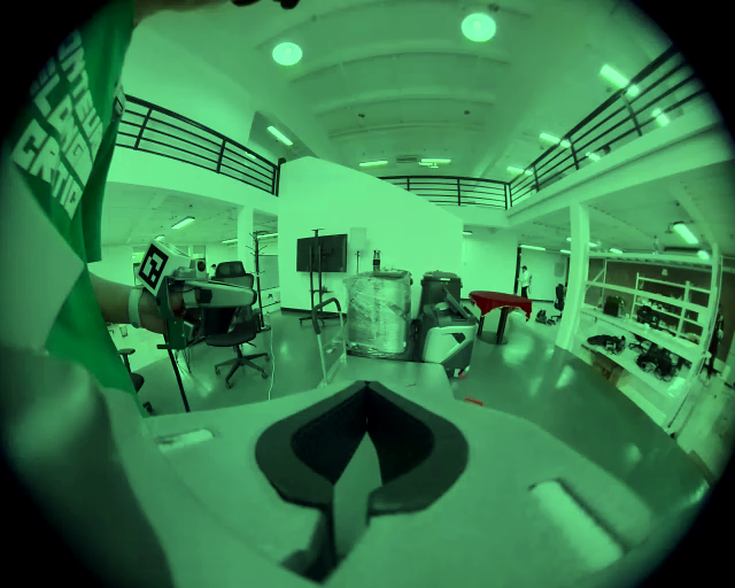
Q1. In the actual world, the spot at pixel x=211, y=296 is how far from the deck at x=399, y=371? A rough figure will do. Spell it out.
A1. One hundred fifty-nine centimetres

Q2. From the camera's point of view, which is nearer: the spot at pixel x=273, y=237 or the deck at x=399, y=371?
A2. The deck at x=399, y=371

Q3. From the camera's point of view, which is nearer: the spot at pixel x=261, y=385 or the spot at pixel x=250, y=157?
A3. The spot at pixel x=261, y=385

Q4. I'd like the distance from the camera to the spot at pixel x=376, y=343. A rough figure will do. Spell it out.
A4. One hundred seventy-six centimetres

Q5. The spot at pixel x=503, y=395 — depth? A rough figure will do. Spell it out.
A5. One hundred twenty-eight centimetres

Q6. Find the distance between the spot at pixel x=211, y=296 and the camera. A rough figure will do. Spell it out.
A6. Twenty-one centimetres

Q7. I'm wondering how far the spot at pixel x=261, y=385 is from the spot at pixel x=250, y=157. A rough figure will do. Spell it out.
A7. Four hundred thirty-nine centimetres

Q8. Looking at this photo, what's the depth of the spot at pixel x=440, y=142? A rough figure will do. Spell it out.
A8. Four hundred eighty-eight centimetres

